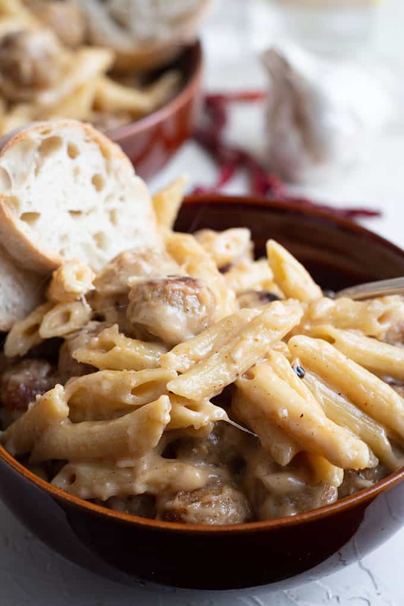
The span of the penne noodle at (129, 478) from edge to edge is 12 mm.
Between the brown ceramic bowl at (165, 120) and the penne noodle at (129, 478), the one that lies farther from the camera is the brown ceramic bowl.
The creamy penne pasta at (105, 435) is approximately 14 mm in width.
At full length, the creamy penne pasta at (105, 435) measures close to 48 mm.
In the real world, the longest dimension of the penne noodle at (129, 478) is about 52 mm.
